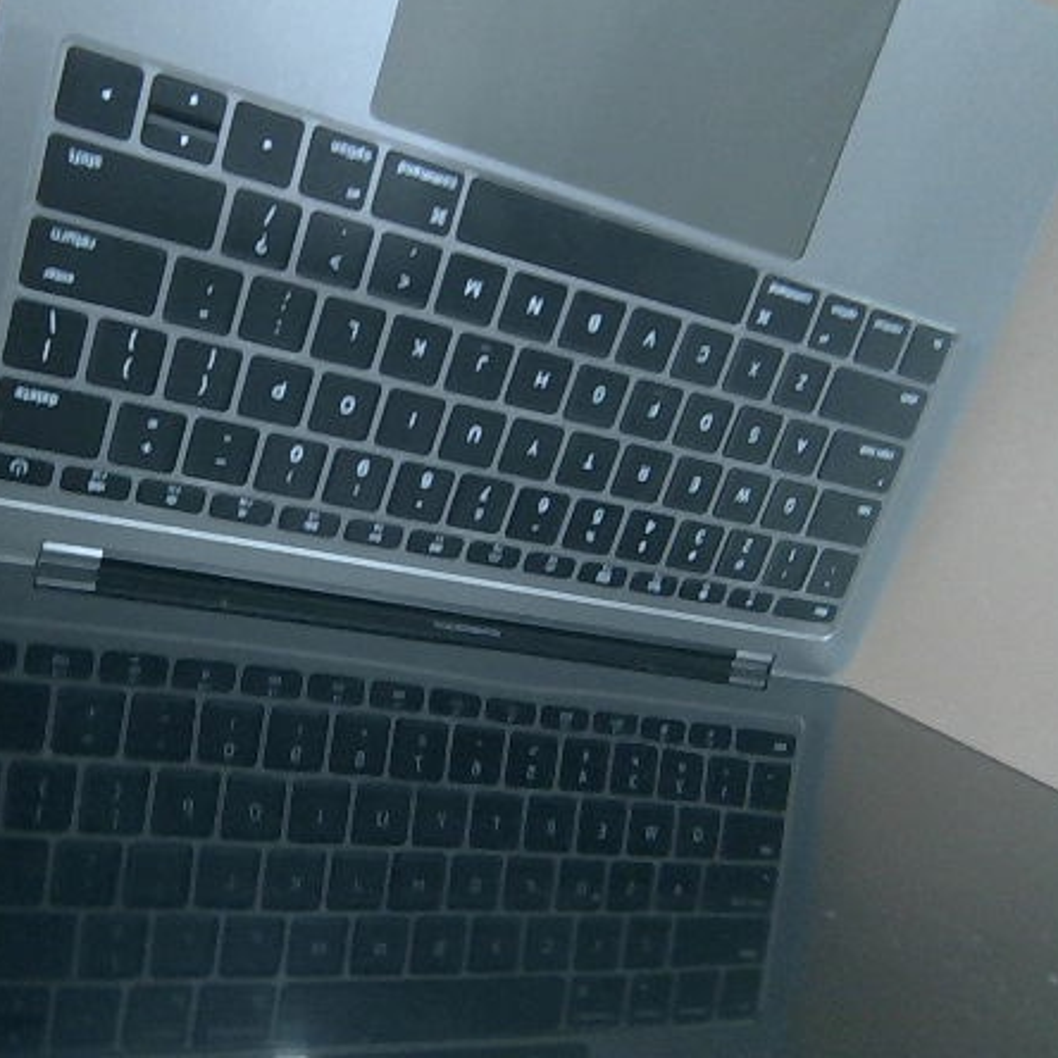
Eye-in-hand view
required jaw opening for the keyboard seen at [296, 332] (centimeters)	10.4
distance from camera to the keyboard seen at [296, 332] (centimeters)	27.6
